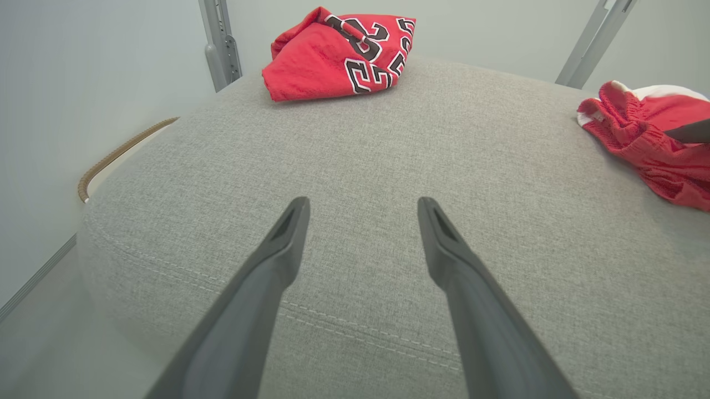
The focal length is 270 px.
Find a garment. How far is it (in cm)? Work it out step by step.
Location: (339, 54)
Endpoints: (272, 56), (411, 46)
Span in pixels = sqrt((411 - 272)**2 + (56 - 46)**2) = 139 px
Actual span ~ 16.9 cm
Depth = focal length * actual span / span in pixels = 270 * 16.9 / 139 = 32.8 cm
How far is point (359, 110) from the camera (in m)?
0.301
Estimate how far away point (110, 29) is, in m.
0.470
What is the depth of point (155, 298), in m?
0.195
